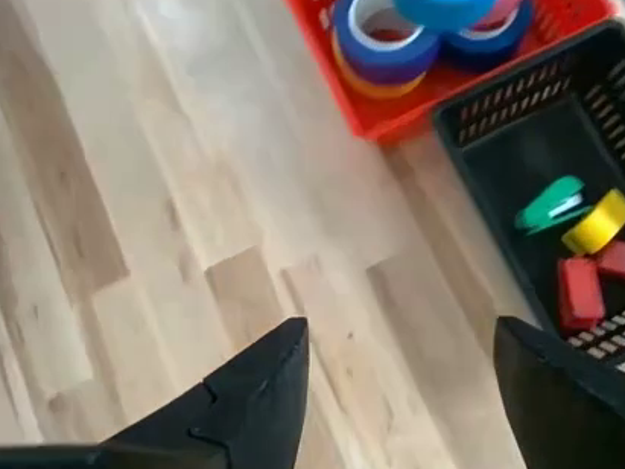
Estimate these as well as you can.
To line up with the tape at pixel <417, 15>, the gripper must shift right.
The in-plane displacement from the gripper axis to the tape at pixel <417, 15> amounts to 18 millimeters right and 81 millimeters up.
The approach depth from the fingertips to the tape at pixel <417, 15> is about 191 millimeters.
